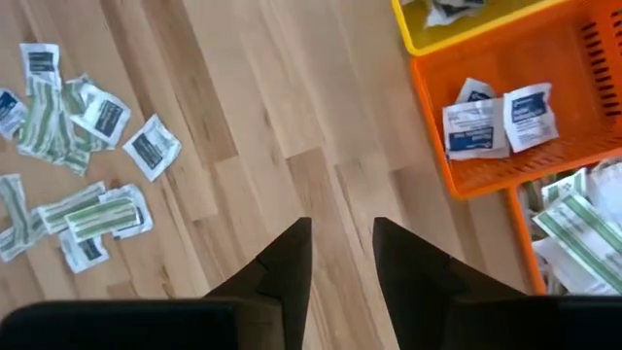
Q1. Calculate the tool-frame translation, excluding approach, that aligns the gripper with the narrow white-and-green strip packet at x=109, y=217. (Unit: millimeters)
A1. 243 millimeters to the left / 113 millimeters down

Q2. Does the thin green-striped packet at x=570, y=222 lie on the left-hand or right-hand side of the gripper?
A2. right

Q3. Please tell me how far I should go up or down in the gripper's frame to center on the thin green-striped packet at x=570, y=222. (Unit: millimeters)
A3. 57 millimeters down

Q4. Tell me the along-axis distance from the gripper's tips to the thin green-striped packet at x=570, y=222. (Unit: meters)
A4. 0.107 meters

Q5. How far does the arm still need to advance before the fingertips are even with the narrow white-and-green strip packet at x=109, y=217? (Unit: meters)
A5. 0.217 meters

